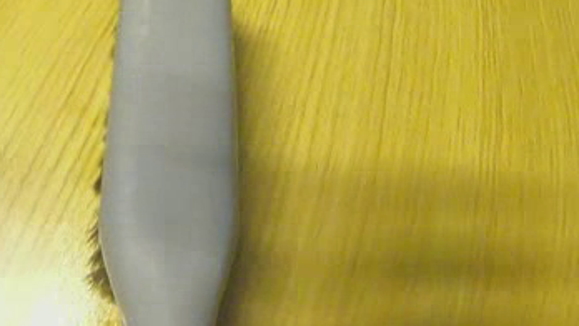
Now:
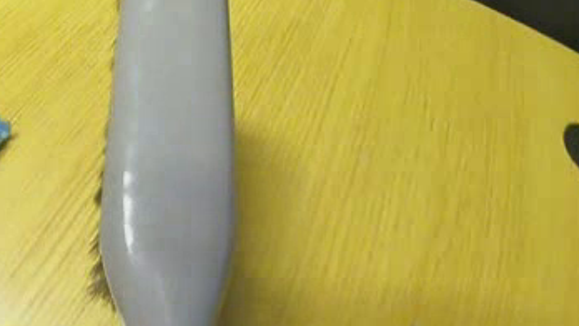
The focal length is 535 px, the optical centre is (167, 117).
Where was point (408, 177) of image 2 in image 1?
out of view
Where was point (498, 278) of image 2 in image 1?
out of view
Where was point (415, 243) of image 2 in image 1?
out of view
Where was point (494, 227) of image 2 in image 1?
out of view
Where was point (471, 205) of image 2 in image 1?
out of view
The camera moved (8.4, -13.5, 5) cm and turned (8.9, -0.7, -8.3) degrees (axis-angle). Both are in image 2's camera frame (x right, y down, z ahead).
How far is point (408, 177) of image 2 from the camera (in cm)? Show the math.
In image 1: out of view, so can't triangulate
Depth by eye ≈ 27.9 cm
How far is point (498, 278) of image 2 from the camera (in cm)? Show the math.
In image 1: out of view, so can't triangulate
Depth by eye ≈ 23.9 cm
